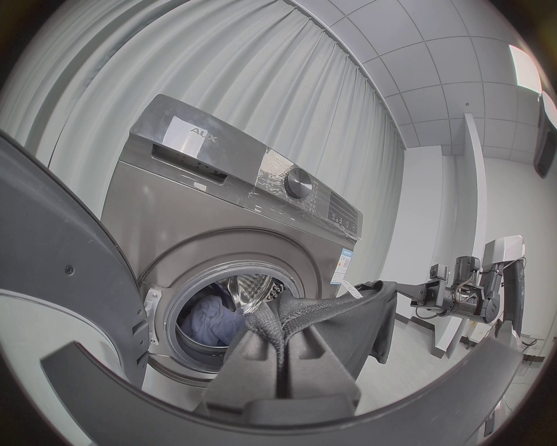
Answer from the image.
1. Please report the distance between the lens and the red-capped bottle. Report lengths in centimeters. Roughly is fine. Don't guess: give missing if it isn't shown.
missing
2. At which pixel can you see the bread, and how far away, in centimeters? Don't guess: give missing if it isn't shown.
missing
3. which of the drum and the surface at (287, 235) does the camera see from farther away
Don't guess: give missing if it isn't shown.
drum
